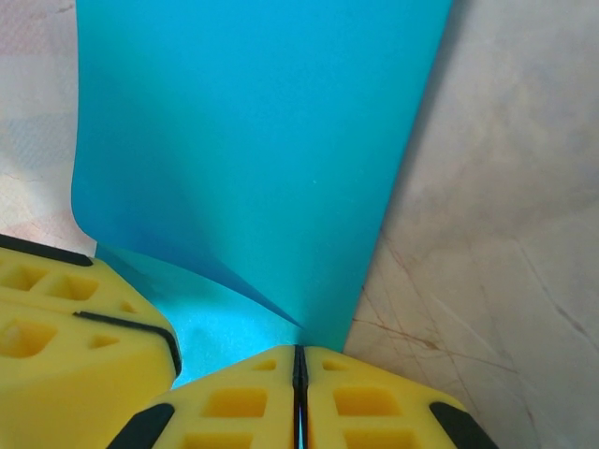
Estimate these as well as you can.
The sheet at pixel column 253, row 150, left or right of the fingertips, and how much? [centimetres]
1.1 left
